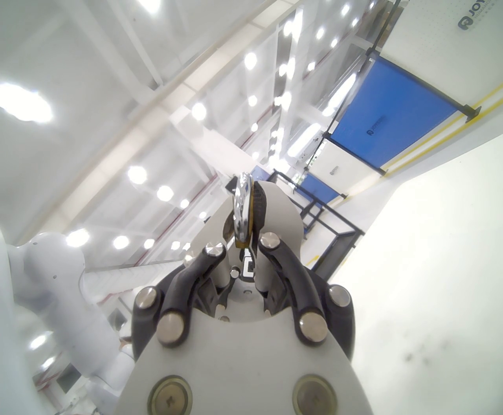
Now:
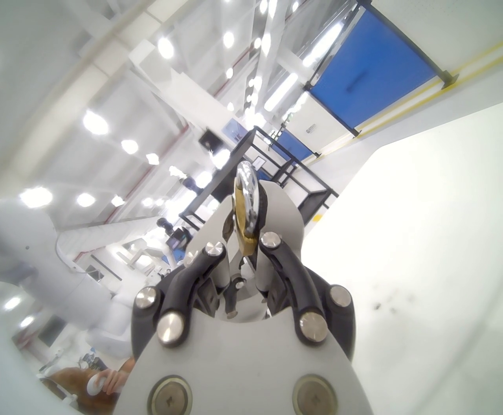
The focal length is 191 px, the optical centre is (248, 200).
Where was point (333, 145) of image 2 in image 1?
[359, 186]
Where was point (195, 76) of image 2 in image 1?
[224, 132]
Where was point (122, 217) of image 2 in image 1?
[151, 260]
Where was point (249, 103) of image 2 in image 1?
[273, 151]
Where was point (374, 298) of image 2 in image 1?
[405, 348]
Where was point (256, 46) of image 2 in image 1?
[277, 104]
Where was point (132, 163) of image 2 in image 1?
[165, 209]
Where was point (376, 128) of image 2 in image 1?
[403, 166]
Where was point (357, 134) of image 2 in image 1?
[383, 173]
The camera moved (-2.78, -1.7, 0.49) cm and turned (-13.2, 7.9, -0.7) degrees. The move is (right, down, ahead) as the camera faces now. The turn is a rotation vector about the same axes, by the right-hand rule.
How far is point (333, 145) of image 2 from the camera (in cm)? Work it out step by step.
In image 1: (359, 186)
Lens distortion: small
Corrected for the turn = (359, 186) rotated by (13.2, -7.9, 0.7) degrees = (330, 144)
Parallax in x = 330 − 333 = -3 px, too small to triangulate
Depth ≈ 349.4 cm
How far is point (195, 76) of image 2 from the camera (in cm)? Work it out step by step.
In image 1: (224, 132)
Lens distortion: small
Corrected for the turn = (224, 132) rotated by (13.2, -7.9, 0.7) degrees = (193, 73)
Parallax in y = 73 − 76 = -3 px, too small to triangulate
Depth ≈ 412.5 cm
